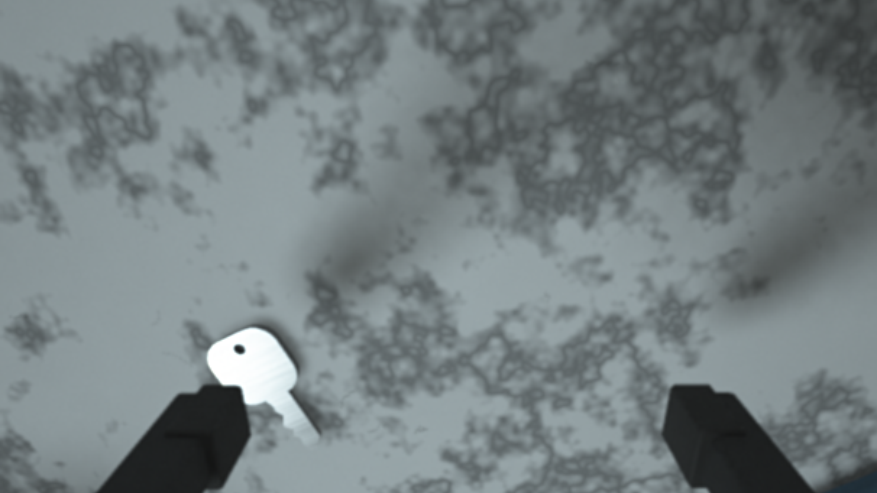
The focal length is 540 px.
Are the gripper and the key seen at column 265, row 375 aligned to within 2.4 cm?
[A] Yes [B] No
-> [B]
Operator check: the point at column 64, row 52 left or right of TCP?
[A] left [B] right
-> [A]
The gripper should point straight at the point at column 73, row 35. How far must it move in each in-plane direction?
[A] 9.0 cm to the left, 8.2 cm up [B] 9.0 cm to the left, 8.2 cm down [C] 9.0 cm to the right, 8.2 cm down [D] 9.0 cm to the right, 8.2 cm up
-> [A]
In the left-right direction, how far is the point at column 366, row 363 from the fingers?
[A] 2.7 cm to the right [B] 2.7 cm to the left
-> [B]
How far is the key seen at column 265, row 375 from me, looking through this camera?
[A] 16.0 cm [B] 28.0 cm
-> [A]
